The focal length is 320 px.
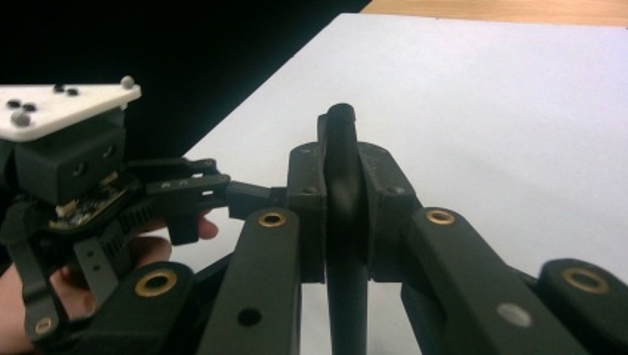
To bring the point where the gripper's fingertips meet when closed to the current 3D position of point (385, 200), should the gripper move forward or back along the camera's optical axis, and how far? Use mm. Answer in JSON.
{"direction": "back", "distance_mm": 35}

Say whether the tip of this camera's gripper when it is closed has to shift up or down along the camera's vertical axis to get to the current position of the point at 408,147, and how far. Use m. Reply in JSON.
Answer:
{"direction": "up", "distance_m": 0.036}

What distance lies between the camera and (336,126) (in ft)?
0.389

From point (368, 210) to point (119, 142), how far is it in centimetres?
14.7

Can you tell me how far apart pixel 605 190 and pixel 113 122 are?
30.9 cm

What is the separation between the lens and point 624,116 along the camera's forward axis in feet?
0.791

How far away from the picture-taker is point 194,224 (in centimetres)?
20.2

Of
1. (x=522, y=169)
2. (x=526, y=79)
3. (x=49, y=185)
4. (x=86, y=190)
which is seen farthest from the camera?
(x=526, y=79)

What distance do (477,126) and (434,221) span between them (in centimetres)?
26.1

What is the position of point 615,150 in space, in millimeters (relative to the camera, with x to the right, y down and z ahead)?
(217, -19, 230)

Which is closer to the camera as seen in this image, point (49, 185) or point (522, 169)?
point (49, 185)

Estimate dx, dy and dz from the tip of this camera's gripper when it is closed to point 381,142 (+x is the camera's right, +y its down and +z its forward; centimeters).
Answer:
(6.2, -4.3, 22.5)

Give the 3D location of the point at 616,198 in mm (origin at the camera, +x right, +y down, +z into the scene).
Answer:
(200, 14, 211)

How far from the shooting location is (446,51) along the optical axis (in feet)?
1.244

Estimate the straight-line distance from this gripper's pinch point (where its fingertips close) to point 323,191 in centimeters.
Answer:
3.3

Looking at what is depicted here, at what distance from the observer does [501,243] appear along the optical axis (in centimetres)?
22.6

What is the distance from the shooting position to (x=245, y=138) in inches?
18.15

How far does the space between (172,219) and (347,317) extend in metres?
0.139

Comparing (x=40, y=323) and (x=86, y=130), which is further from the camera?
(x=86, y=130)

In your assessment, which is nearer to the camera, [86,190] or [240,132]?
[86,190]

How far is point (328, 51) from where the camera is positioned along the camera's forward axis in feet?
1.663

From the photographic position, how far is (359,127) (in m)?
0.367

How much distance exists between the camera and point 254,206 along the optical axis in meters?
0.196

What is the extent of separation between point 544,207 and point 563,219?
0.014 m

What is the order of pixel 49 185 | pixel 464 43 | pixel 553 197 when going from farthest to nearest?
pixel 464 43 > pixel 553 197 > pixel 49 185

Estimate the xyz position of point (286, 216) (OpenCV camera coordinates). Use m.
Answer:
(-0.006, 0.009, 0.074)

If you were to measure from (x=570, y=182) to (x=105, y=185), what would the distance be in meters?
0.304
